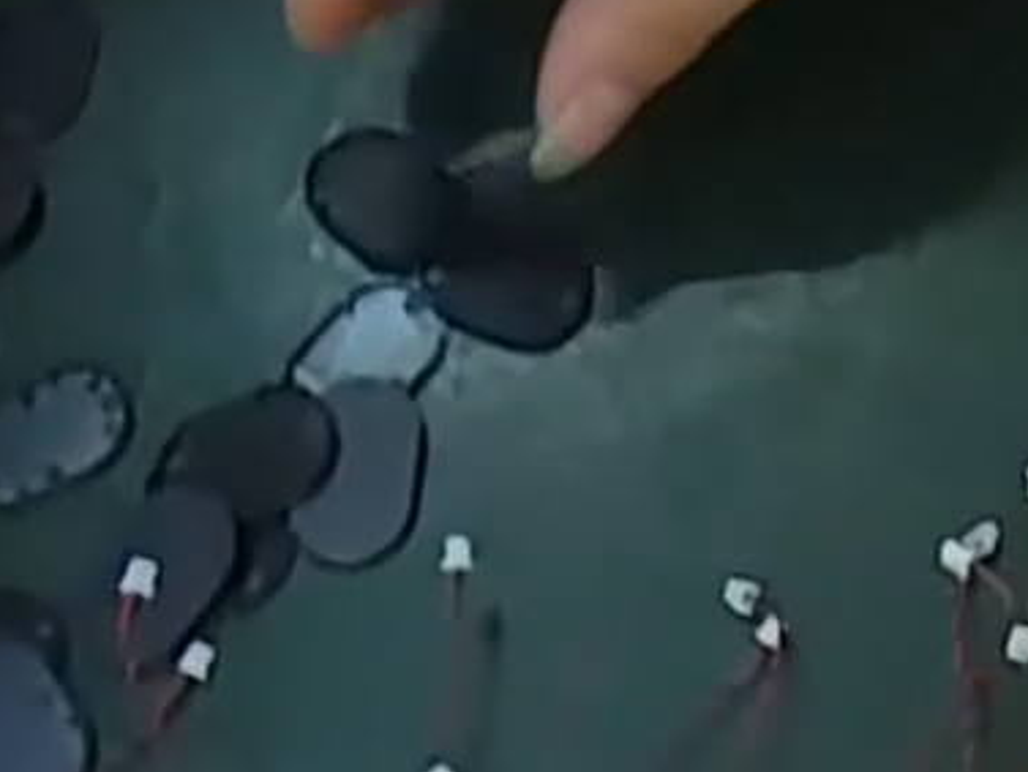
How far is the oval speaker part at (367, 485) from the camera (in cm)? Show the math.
Endpoints: (390, 381), (341, 569)
Actual span: about 3.0 cm
Apparent span = sqrt((390 - 341)^2 + (569 - 381)^2) = 194 px
Focal length: about 2020 px
Distance from the camera = focal length * actual span / apparent span = 2020 * 3.0 / 194 = 31.2 cm
